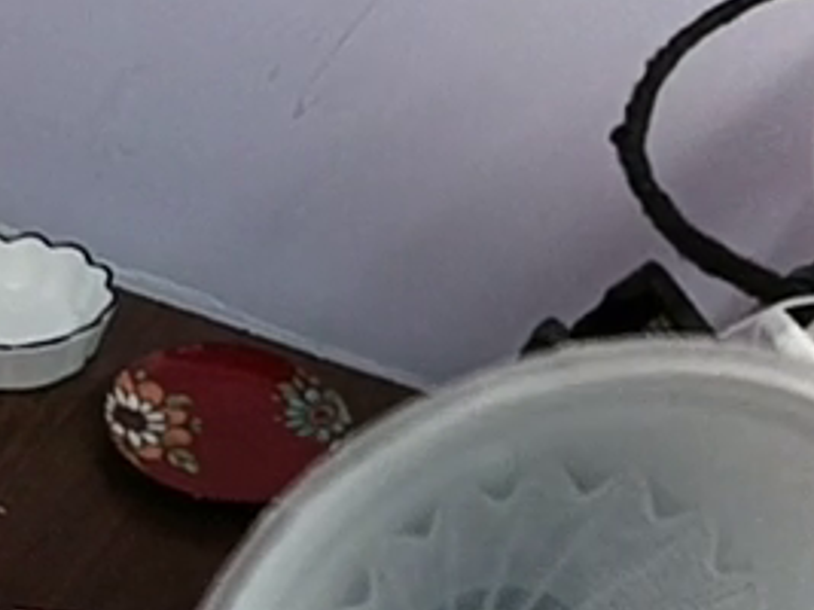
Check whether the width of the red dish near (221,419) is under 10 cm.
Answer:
No.
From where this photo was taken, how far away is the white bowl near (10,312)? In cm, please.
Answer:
64.5 cm.
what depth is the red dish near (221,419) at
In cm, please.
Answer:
64.0 cm.
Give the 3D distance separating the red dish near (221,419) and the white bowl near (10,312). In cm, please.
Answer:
16.7 cm.
